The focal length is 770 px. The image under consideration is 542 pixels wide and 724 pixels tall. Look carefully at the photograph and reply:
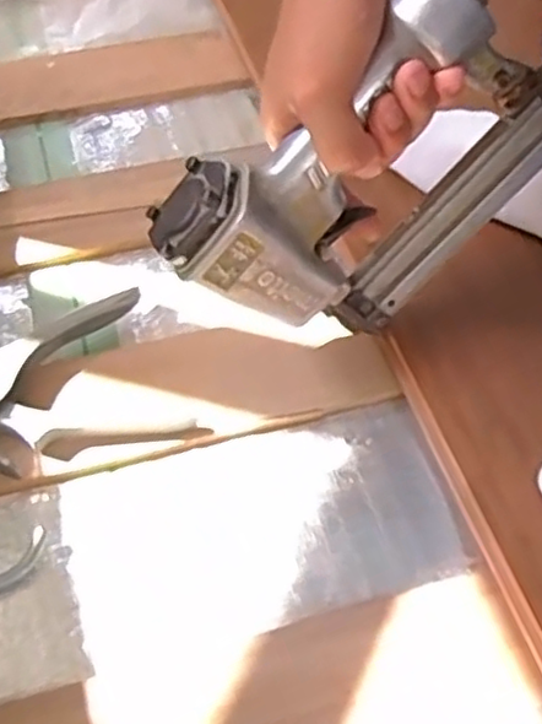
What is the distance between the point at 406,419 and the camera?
1.609ft

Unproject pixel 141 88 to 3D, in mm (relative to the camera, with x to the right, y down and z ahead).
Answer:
(-114, -240, 668)

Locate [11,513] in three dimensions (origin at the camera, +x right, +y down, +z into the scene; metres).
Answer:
(-0.153, 0.090, 0.444)

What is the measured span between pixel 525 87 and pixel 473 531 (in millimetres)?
248

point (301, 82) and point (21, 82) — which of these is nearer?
point (301, 82)

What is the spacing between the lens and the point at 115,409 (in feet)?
1.55

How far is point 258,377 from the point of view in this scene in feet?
1.65

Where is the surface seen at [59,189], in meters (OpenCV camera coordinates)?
(-0.164, -0.133, 0.583)

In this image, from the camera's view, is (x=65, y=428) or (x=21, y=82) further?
(x=21, y=82)

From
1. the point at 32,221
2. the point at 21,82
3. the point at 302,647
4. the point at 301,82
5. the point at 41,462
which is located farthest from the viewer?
the point at 21,82

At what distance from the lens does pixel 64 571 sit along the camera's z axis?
1.388ft

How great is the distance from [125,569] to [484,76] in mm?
330

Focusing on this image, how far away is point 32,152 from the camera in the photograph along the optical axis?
62.5 cm

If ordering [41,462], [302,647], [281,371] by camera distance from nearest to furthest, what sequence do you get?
[302,647]
[41,462]
[281,371]

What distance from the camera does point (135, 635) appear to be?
0.41m

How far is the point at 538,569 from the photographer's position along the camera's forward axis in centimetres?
42.5

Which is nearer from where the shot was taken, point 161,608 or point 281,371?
point 161,608

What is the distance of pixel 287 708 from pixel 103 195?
388 mm

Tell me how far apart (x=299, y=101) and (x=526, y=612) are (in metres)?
0.29

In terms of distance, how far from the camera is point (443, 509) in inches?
17.95

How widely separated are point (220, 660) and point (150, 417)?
0.489 ft

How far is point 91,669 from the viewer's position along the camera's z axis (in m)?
0.40

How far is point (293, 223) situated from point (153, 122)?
28.6 centimetres
